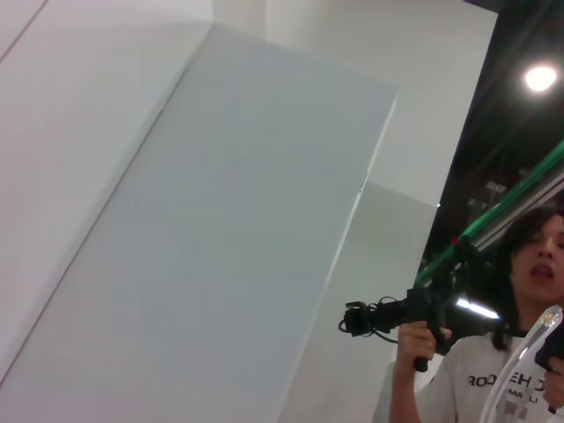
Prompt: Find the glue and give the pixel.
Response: I can't see the glue here.

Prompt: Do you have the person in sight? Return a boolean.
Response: True

